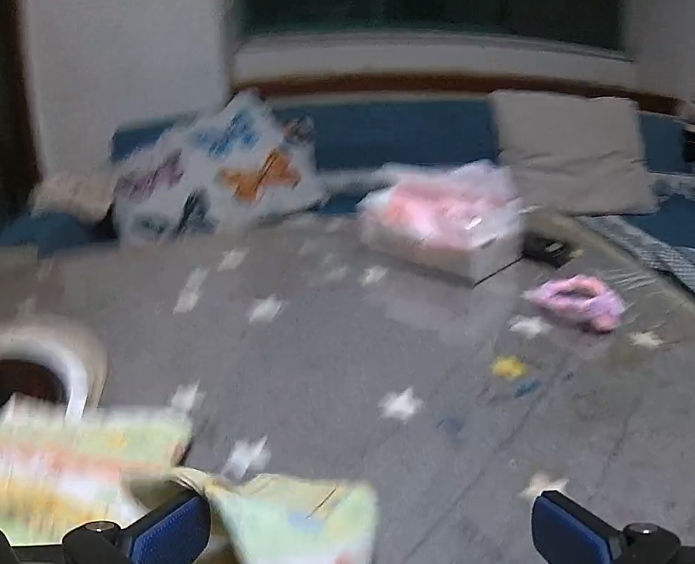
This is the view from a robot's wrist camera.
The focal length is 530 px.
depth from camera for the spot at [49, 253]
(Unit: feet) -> 4.0 feet
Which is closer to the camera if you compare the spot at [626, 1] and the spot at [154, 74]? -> the spot at [154, 74]
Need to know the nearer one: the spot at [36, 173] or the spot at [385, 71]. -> the spot at [36, 173]
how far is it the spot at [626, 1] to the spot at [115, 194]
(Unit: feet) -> 8.9 feet
